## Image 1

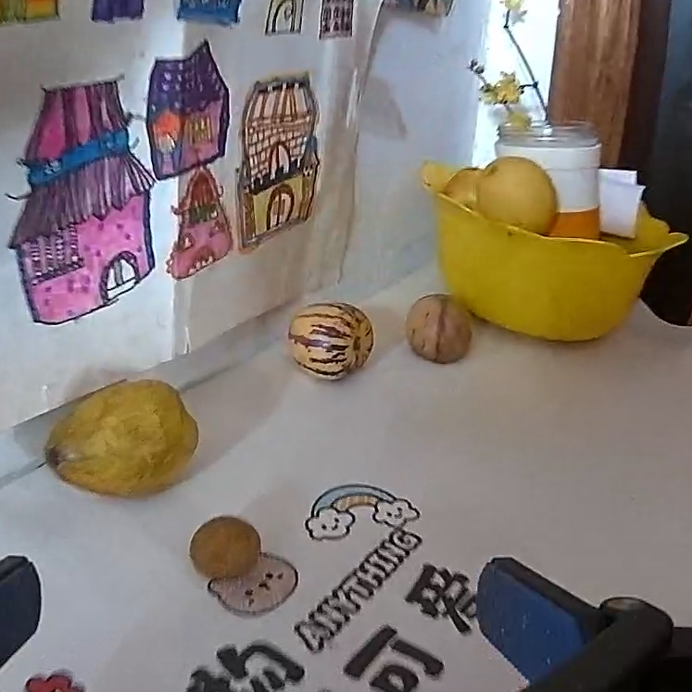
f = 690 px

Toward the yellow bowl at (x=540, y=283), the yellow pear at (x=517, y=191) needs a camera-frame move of 2.7 centimeters right, 5.6 centimeters down and 3.3 centimeters forward.
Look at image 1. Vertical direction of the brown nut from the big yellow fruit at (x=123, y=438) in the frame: up
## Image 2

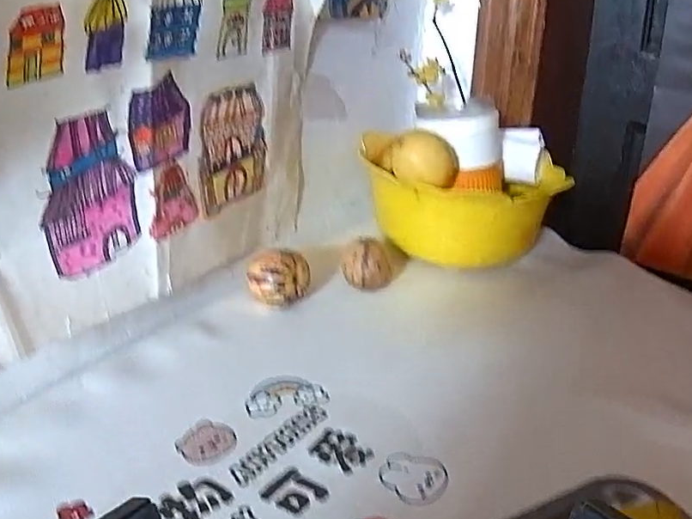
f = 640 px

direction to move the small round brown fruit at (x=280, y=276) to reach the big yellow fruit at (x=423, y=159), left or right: right
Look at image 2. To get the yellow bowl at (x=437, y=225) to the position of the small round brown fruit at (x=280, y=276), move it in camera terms 13.6 centimeters left, 5.3 centimeters down and 5.5 centimeters back.
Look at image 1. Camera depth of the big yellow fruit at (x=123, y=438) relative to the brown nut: closer.
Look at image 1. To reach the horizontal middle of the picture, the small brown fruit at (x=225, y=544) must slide right.
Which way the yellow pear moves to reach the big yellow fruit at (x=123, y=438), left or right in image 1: left.
